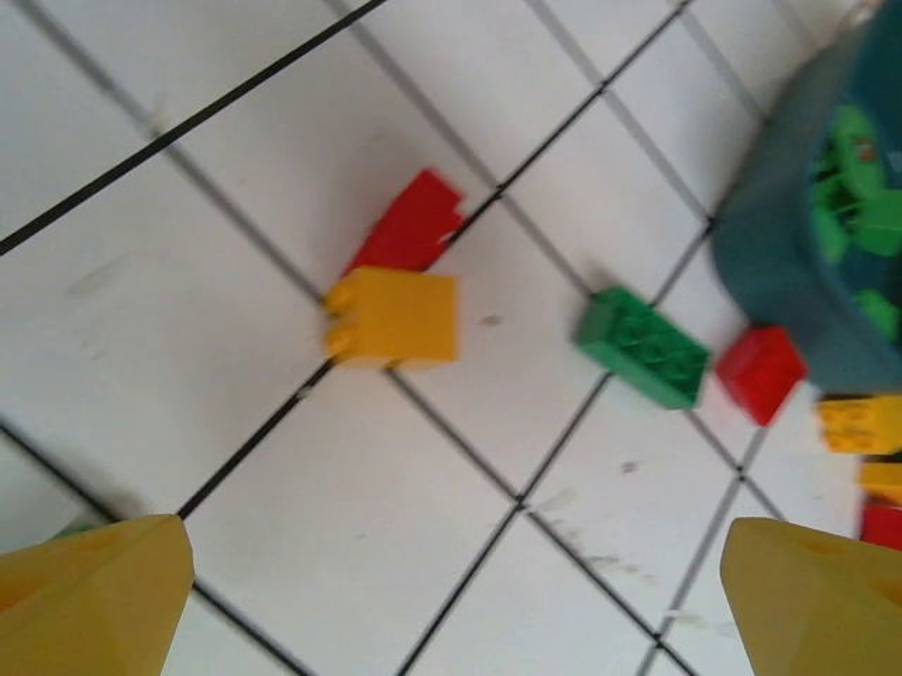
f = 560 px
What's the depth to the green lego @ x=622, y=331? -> 9.9 in.
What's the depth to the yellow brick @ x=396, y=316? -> 7.7 in.
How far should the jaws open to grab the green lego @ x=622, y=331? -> 1.3 in.
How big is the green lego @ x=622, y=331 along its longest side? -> 2.6 in.
